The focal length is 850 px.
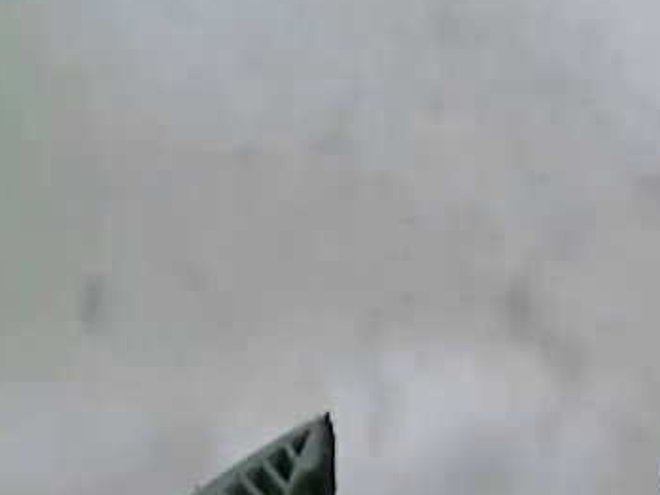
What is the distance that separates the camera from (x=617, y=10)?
14.5 centimetres

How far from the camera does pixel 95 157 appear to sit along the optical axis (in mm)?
156

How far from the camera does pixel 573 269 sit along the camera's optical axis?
14.7cm

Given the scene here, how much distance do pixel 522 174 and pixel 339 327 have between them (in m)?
0.042

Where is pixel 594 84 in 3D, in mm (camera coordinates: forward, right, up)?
(146, 46, 28)

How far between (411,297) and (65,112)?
2.74 inches

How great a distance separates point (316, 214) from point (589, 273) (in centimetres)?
4.9

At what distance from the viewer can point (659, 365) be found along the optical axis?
0.146 metres

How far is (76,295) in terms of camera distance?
0.516ft

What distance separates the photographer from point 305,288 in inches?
6.01

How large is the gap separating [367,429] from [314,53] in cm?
6.7

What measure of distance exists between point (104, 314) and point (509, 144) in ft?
0.257

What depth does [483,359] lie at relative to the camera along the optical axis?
14.9cm

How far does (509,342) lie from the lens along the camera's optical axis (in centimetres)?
14.9

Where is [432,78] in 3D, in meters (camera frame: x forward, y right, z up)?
(0.149, 0.018, 0.029)

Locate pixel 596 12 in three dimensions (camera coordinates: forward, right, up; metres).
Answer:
(0.146, 0.046, 0.040)

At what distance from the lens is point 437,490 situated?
15.1 cm
